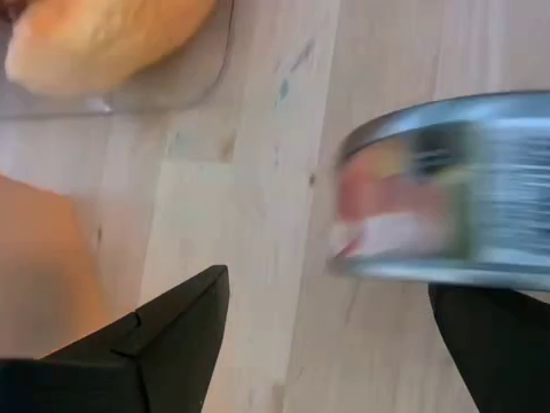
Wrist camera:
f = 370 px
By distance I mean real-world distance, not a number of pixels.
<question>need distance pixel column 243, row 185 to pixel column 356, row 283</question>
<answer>Approximately 7 centimeters.</answer>
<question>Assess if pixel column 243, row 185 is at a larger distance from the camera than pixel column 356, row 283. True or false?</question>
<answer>true</answer>
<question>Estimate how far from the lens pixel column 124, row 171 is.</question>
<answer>Looks like 22 centimeters.</answer>
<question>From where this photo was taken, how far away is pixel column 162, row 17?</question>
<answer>Roughly 18 centimeters.</answer>
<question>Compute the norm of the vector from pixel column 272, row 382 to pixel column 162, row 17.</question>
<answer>18 centimeters or so.</answer>
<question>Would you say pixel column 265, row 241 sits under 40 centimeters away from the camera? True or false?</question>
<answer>true</answer>
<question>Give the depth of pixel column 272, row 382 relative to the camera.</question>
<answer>Depth: 16 centimeters.</answer>
